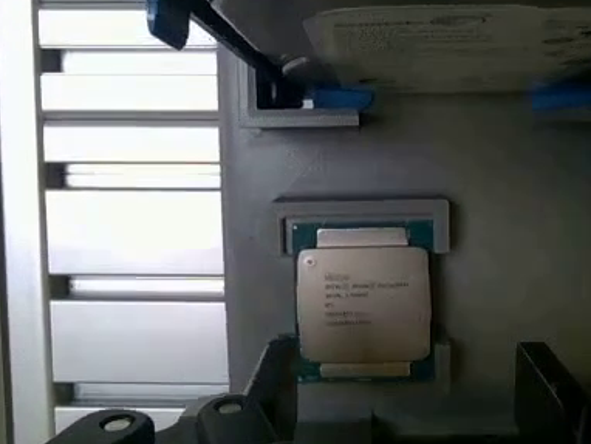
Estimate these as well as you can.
Measure pixel [525, 42] to pixel [297, 288], straight line. Measure in m. Digits only. 0.112
Tell me how far it is between pixel [554, 262] and pixel [421, 76]. Measure in m. Digits only. 0.089
Estimate the camera's range to pixel [492, 40]. Measure in m. Digits only. 0.099
pixel [421, 76] vs pixel [347, 314], which is further away pixel [347, 314]
